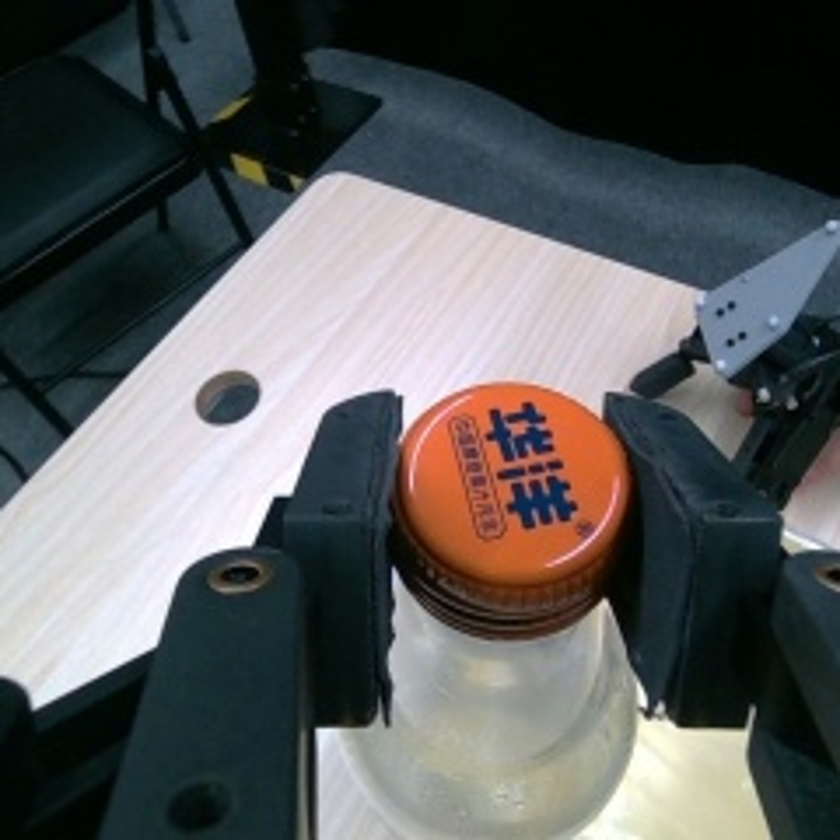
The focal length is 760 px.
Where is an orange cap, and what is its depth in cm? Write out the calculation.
Pixel: (512, 495)
Edge pixels: (512, 383), (512, 635)
Apparent span = 635 − 383 = 252 px
True span ≈ 3.1 cm
Depth = focal length × true span / apparent span = 760 × 3.1 / 252 = 9.3 cm
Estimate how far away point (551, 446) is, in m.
0.092
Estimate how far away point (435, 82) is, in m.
1.767
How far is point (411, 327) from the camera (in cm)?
58.3
